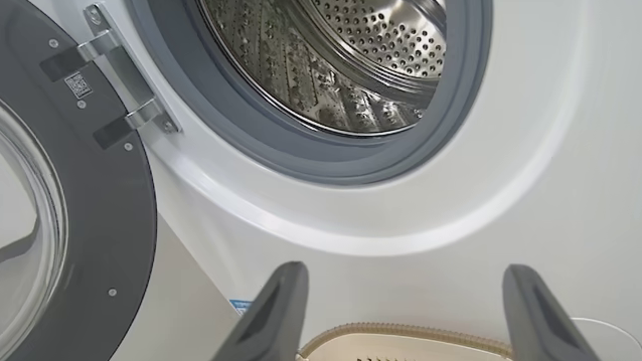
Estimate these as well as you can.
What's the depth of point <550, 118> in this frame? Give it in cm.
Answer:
36.5 centimetres.
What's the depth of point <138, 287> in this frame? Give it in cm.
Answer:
55.7 centimetres.
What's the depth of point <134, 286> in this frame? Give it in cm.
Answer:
55.4 centimetres.
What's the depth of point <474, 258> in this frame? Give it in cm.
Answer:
46.0 centimetres.
